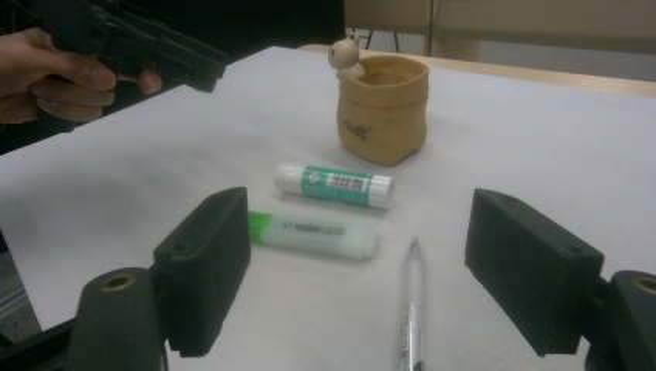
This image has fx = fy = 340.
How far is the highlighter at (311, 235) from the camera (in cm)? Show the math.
True span ≈ 2.2 cm
Edges: (310, 250), (314, 219)
Span in pixels = √((314 - 310)² + (250 - 219)²) = 31 px
Depth = focal length · true span / span in pixels = 340 · 2.2 / 31 = 24.1 cm
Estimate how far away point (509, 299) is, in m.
0.083
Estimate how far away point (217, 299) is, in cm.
7.4
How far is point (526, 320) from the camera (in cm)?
7.7
